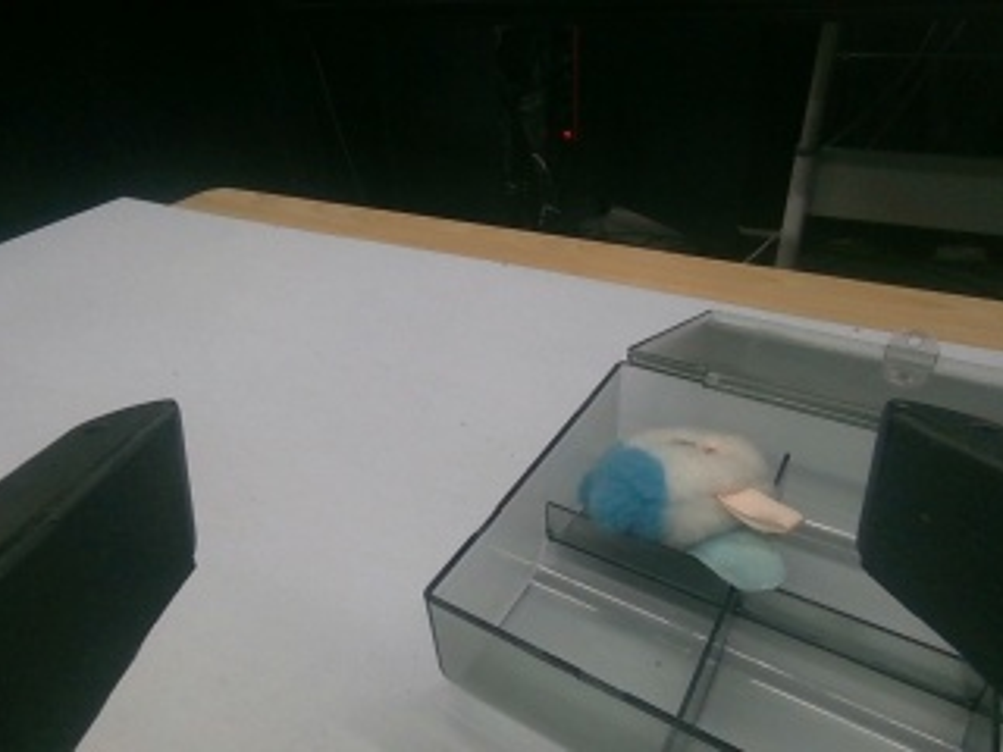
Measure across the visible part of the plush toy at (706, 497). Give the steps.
True size ~ 5.4 cm
Edges: (604, 453), (782, 531)
Size in the image = sqrt((782 - 604)**2 + (531 - 453)**2) = 194 px
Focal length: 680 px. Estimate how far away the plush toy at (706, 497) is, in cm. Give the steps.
Distance from the camera = focal length * true size / size in the image = 680 * 5.4 / 194 = 18.9 cm
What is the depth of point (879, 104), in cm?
169.9
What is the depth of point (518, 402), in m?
0.304
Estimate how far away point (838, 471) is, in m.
0.217
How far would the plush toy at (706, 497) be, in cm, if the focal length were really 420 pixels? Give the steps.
Distance from the camera = focal length * true size / size in the image = 420 * 5.4 / 194 = 11.7 cm
